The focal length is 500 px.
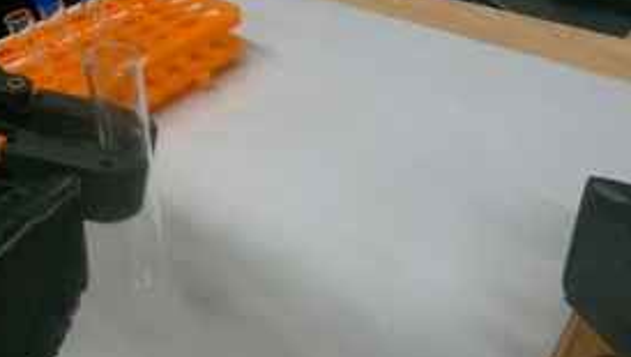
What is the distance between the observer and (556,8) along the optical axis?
1709 millimetres

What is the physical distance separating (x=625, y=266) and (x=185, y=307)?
0.212 m

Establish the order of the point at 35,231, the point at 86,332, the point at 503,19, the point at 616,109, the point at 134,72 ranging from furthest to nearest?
1. the point at 503,19
2. the point at 616,109
3. the point at 86,332
4. the point at 134,72
5. the point at 35,231

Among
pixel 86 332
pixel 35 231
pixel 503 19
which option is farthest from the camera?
pixel 503 19

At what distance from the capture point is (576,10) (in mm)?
1690

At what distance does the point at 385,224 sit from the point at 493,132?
106 mm

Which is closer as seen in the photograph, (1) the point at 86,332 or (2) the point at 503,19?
(1) the point at 86,332

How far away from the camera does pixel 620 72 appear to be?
0.404m

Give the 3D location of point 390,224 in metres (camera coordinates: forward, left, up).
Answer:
(0.283, -0.041, -0.025)

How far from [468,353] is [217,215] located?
0.152 m

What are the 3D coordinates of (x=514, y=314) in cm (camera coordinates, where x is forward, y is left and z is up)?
(24.0, -9.1, -6.3)

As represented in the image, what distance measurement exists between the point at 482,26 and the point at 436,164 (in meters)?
0.218

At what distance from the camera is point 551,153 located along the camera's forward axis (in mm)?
316

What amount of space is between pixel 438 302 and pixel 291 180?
114 millimetres

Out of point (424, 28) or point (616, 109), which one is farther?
point (424, 28)

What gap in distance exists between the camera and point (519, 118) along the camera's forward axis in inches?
13.41

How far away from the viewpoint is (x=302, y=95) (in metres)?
0.375

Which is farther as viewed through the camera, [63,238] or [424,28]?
[424,28]

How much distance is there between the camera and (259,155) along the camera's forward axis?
330mm

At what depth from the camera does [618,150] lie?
31.4cm

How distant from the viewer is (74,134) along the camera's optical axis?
0.510 ft

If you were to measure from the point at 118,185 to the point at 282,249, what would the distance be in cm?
14.4

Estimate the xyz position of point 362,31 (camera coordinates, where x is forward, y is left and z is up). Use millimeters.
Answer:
(438, -40, 129)
